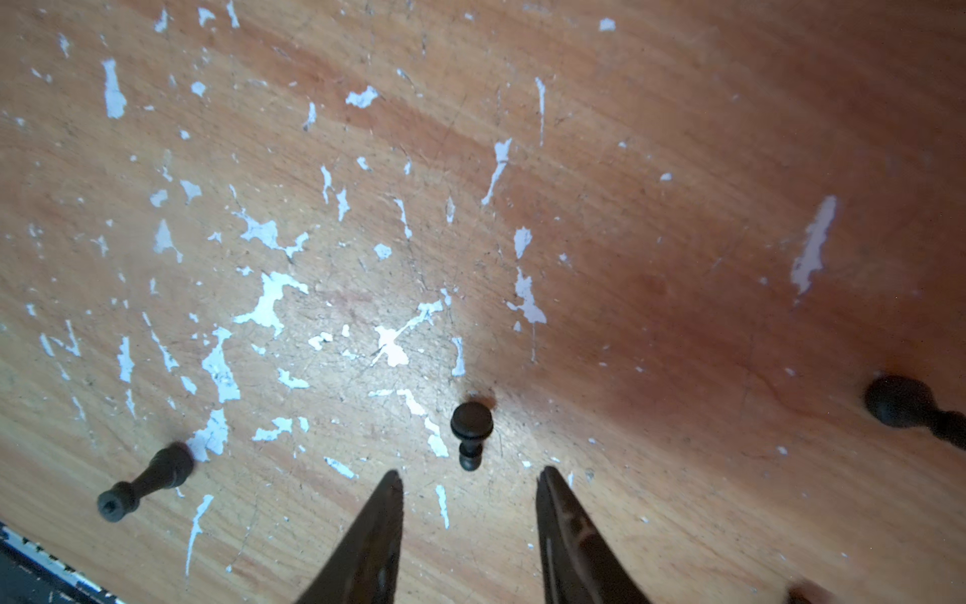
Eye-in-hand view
If we only count the gripper's forward direction, how far is the black pawn seen at (x=471, y=422) from the fingertips, in inches? roughly 1.1 inches
